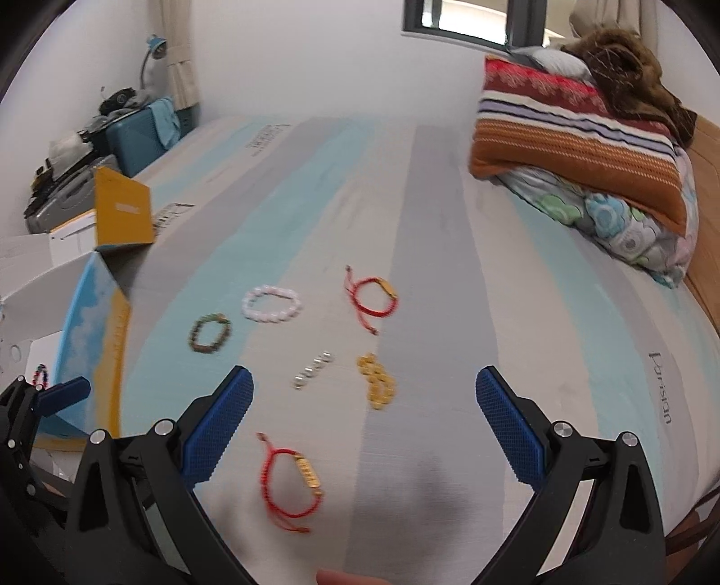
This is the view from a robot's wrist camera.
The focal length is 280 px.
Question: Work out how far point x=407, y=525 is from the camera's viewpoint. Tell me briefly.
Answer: I'd estimate 7.1 inches.

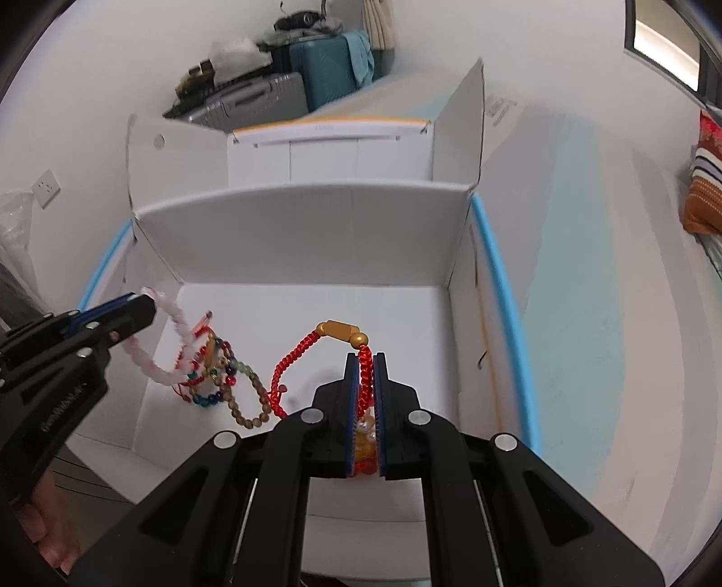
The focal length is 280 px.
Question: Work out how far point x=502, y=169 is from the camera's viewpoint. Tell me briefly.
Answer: I'd estimate 18.4 inches.

